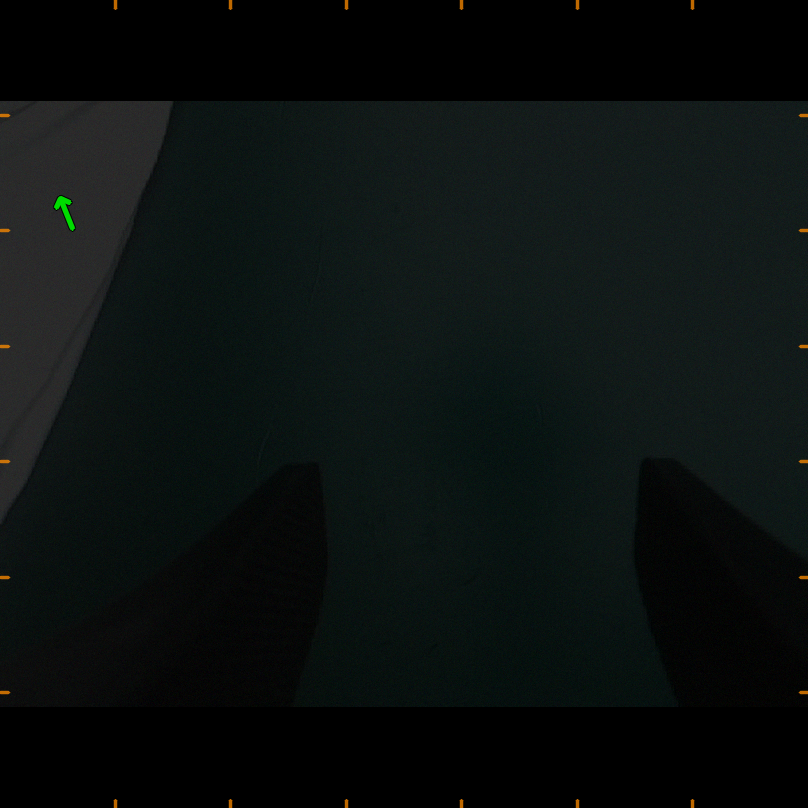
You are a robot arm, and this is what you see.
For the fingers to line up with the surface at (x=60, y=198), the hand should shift 0.172 metres left.
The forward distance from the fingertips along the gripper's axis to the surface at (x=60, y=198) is 0.202 metres.
